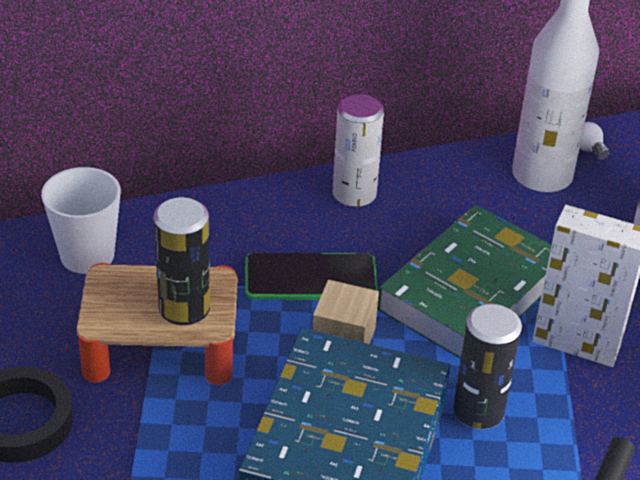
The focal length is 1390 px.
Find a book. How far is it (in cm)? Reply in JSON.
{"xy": [466, 277], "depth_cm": 152.8}
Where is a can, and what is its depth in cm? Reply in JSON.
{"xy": [357, 150], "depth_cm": 160.4}
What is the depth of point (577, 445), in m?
1.41
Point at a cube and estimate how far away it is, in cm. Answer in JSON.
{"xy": [346, 312], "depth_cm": 145.1}
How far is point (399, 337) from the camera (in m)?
1.50
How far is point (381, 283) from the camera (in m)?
1.57
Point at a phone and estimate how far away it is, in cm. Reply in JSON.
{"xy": [305, 274], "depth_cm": 156.0}
